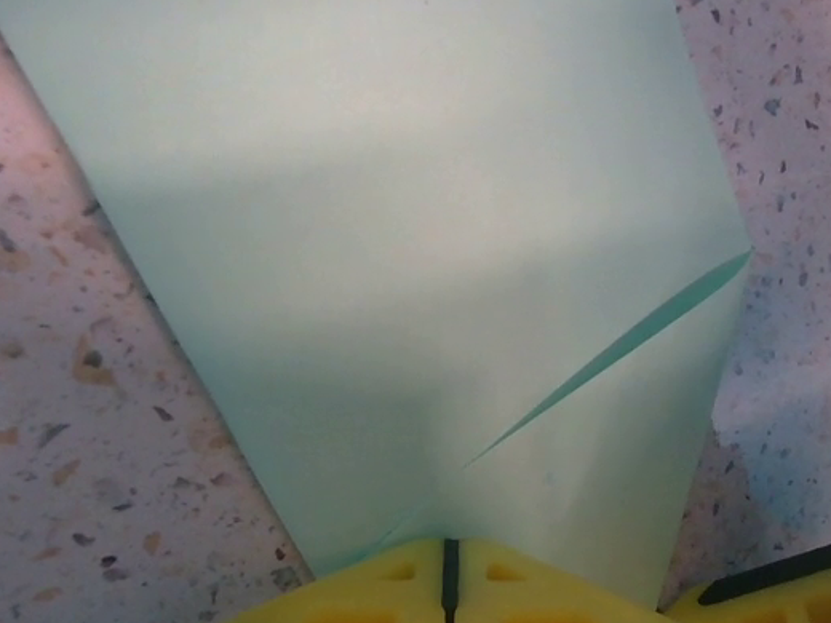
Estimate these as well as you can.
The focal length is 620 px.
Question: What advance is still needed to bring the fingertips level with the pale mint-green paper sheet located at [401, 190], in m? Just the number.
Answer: 0.02

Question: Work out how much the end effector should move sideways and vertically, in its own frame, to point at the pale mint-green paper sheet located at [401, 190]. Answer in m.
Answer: left 0.01, up 0.05

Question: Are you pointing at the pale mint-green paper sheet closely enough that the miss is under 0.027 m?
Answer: No.

